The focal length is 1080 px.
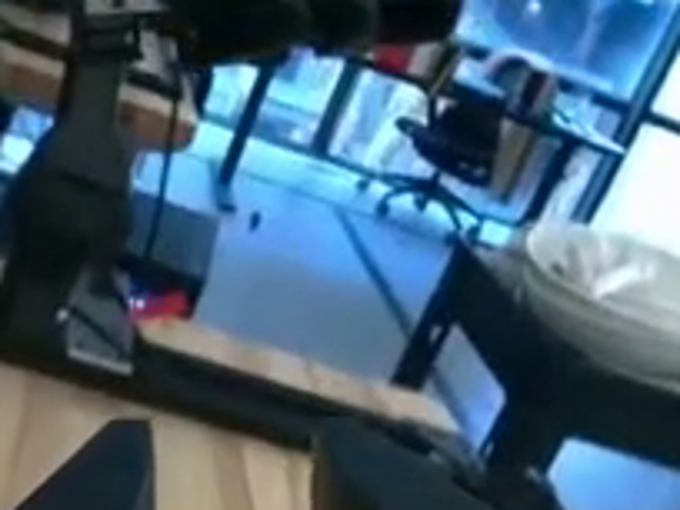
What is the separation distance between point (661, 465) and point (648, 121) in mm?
4007

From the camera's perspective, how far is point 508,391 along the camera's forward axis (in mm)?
1475

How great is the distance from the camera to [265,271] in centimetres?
370.4

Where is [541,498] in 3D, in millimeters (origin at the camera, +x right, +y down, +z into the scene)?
(149, 187, 863)

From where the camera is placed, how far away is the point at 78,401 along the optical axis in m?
0.754

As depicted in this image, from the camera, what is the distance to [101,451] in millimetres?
93

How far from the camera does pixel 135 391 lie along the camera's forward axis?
0.786m

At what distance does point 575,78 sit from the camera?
5204 millimetres

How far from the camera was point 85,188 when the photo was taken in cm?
74.9

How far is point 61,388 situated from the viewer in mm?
759

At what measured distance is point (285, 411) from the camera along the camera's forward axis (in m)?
0.839

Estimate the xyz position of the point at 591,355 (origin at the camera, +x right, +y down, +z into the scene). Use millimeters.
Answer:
(307, 127, 1435)

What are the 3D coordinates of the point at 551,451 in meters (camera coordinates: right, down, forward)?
(0.258, 0.249, 1.424)
